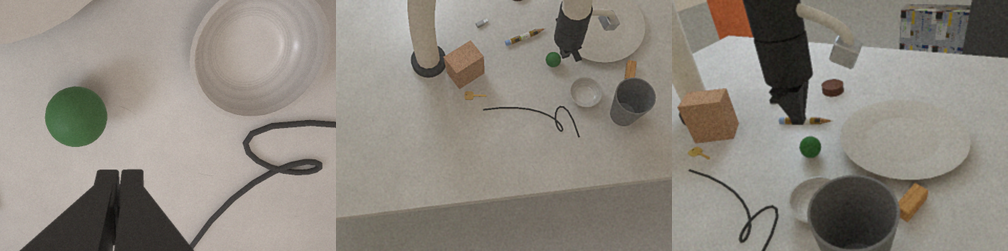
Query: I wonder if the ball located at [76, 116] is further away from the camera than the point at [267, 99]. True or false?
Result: False
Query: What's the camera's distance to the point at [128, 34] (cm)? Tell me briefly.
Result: The distance between the lens and the point at [128, 34] is 19.7 cm.
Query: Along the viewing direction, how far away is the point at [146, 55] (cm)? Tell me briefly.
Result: The point at [146, 55] has a depth from the camera of 20.4 cm.
